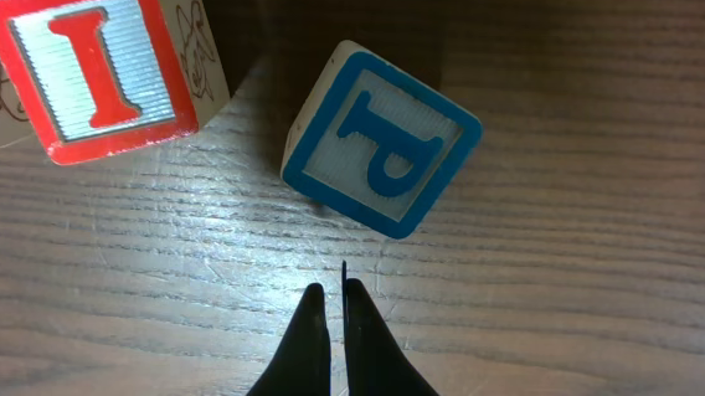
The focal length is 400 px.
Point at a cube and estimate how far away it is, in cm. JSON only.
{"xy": [382, 137], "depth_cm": 7.6}
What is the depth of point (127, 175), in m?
0.11
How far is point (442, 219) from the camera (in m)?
0.12
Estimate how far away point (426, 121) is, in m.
0.08
